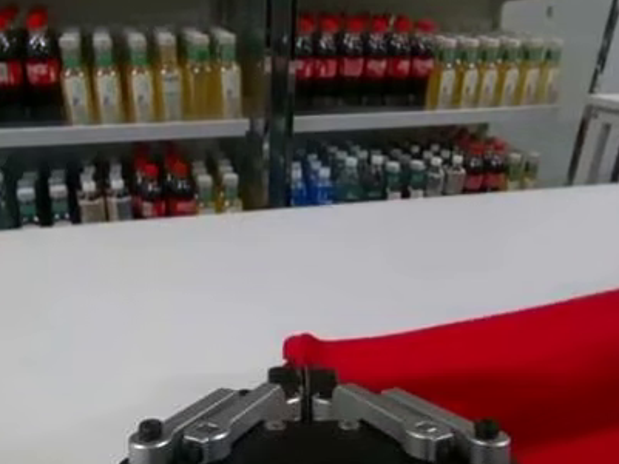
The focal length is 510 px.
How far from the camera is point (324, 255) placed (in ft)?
1.508

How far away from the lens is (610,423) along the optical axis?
273mm

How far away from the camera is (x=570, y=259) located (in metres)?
0.484

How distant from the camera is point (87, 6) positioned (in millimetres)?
1354

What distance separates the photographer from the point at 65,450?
0.244 meters

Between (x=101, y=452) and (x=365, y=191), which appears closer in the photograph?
(x=101, y=452)

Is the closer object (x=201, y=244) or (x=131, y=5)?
(x=201, y=244)

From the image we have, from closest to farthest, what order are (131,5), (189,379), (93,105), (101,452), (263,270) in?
(101,452), (189,379), (263,270), (93,105), (131,5)

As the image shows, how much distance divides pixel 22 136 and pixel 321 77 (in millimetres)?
743

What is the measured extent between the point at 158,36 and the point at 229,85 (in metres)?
0.200

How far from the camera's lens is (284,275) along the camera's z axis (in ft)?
1.379

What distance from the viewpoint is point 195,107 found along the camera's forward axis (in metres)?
1.263

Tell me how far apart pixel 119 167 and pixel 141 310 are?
3.564 ft

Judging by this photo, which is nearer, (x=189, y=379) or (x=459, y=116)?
(x=189, y=379)

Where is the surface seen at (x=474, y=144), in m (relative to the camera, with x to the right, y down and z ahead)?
(0.501, -0.267, 1.610)

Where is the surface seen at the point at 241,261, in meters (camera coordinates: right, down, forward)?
(-0.059, 0.025, 0.438)

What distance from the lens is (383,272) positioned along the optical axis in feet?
1.436

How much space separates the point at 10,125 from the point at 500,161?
1365 millimetres

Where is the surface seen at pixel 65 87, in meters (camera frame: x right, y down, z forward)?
(-0.556, -0.330, 1.127)

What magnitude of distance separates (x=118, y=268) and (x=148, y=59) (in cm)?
93.9

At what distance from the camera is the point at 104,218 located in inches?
49.23

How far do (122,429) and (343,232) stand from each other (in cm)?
29.9

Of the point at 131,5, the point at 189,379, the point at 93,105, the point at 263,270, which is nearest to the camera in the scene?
the point at 189,379
